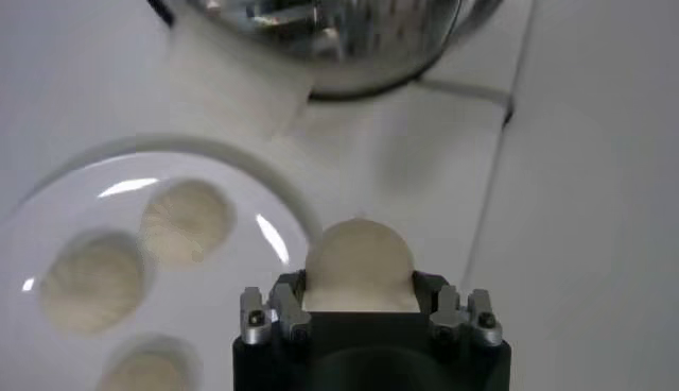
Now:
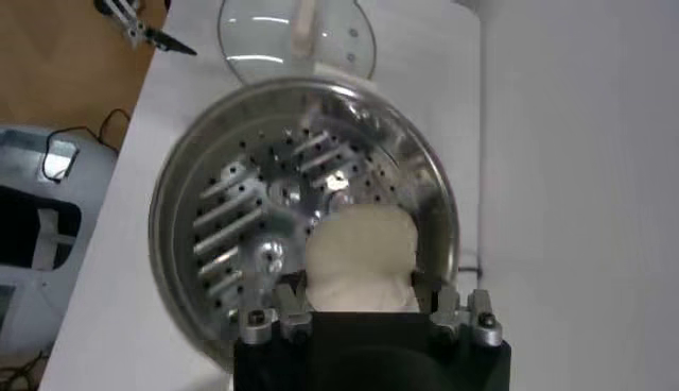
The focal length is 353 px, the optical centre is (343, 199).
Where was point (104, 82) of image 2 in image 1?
out of view
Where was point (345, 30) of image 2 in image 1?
out of view
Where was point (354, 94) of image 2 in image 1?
out of view
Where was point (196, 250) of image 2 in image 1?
out of view
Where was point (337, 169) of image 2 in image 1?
out of view
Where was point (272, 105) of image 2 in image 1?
out of view
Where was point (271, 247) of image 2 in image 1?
out of view
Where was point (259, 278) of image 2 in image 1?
out of view
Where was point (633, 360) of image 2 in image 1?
out of view
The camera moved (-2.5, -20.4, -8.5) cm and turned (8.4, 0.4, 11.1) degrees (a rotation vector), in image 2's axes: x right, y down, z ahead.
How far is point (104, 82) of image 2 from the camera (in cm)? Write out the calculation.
In image 1: out of view, so can't triangulate
Estimated depth: about 121.4 cm
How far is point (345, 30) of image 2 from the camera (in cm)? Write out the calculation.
In image 1: out of view, so can't triangulate
Estimated depth: about 64.6 cm
